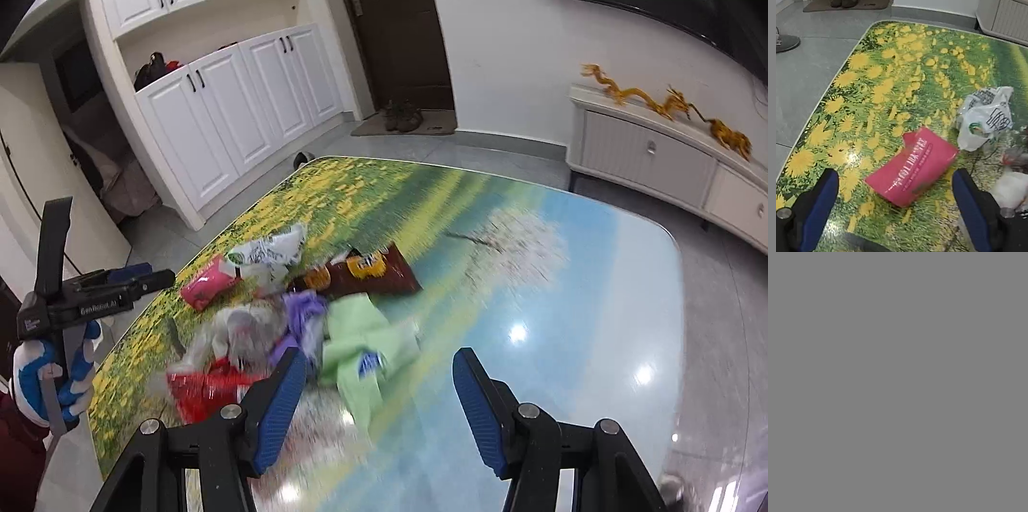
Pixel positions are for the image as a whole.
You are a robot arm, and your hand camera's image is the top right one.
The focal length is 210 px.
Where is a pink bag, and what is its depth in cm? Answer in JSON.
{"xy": [912, 168], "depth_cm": 16.2}
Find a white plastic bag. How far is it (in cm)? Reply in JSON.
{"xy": [988, 118], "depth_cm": 18.2}
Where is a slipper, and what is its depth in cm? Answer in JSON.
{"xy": [779, 43], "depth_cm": 113.2}
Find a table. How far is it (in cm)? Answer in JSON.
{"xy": [817, 111], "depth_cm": 24.3}
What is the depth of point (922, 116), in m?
0.240
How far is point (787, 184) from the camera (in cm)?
18.1
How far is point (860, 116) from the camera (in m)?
0.239
